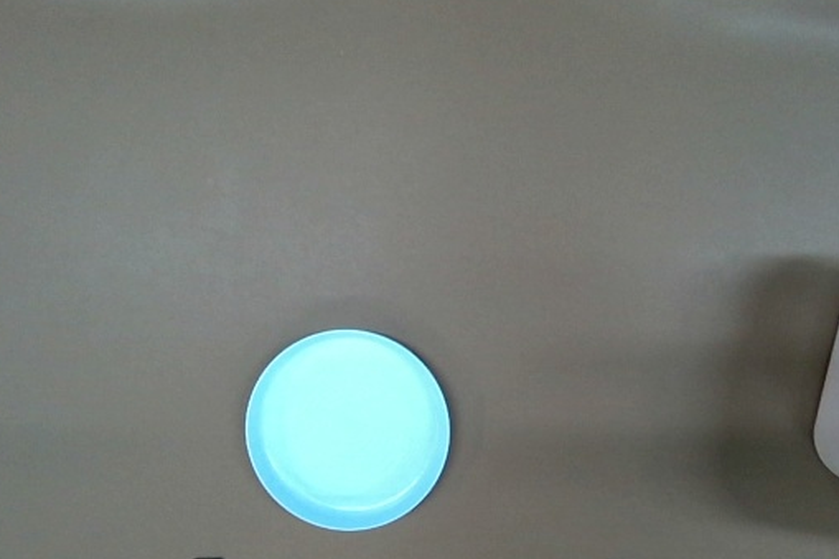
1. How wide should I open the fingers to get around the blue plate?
187 millimetres
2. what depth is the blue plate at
596 millimetres
